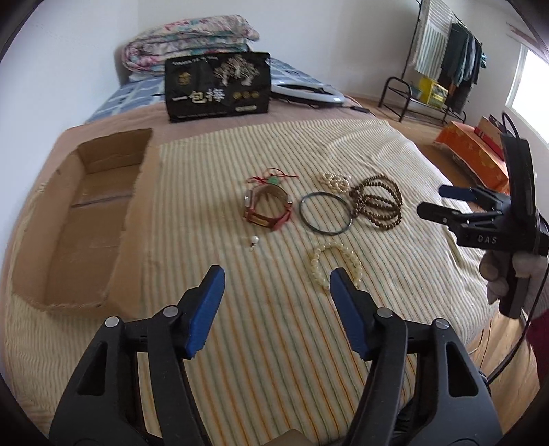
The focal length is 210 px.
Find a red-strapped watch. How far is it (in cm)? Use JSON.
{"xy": [252, 196], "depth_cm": 25.1}
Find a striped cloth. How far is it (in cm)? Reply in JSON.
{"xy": [277, 366], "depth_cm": 14.8}
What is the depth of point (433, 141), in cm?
132.8
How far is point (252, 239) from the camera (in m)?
0.223
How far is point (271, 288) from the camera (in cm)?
19.6
